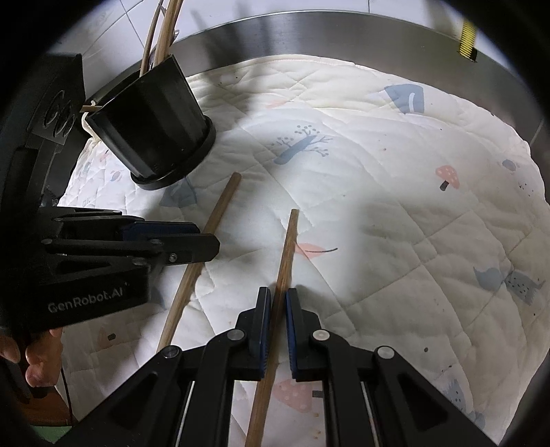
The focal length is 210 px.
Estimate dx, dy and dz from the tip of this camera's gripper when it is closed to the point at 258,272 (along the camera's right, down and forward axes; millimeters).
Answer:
(-13, -14, 7)

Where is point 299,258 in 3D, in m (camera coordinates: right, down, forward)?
(0.015, 0.014, 0.135)

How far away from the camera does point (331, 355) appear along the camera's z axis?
0.067m

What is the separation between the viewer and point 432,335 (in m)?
0.095

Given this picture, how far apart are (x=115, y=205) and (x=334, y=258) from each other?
252mm

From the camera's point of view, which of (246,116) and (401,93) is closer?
(401,93)

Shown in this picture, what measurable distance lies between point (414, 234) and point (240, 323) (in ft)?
0.413

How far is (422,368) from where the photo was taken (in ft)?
0.287

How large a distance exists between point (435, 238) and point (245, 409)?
0.566 ft

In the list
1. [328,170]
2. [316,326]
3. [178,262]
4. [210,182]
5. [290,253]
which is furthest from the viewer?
[210,182]

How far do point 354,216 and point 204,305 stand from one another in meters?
0.121

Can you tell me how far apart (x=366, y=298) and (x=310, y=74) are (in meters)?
0.232

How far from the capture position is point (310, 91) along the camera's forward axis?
19.6 cm

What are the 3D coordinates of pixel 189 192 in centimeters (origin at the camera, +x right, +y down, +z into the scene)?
(-8.1, -4.1, 18.1)

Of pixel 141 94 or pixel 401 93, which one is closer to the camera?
pixel 141 94

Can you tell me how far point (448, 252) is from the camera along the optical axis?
11.4 centimetres

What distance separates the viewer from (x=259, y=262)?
0.457 ft

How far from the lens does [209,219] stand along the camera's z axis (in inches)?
6.27

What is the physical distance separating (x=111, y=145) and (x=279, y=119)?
17.4 cm

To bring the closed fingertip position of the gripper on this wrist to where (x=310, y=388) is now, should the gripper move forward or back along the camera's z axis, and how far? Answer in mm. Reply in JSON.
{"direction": "back", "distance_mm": 31}

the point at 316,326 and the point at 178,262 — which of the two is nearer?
the point at 316,326

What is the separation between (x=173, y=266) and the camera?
150 millimetres

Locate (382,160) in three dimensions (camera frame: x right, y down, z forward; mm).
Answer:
(89, -65, 154)

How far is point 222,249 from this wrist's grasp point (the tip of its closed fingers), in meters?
0.052

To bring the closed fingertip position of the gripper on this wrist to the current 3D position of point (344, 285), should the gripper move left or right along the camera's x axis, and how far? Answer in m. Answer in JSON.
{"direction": "right", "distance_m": 0.041}

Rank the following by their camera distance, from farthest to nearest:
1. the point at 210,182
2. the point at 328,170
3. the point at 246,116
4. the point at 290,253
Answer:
the point at 246,116 → the point at 210,182 → the point at 328,170 → the point at 290,253

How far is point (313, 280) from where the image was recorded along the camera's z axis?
127 mm
